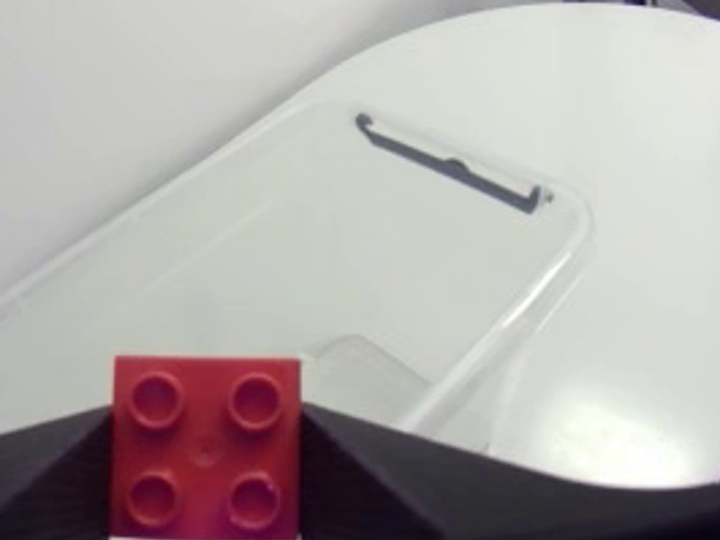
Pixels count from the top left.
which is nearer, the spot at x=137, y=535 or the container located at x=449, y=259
the spot at x=137, y=535
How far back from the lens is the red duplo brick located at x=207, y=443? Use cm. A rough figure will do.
9 cm
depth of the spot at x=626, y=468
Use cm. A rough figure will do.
36 cm
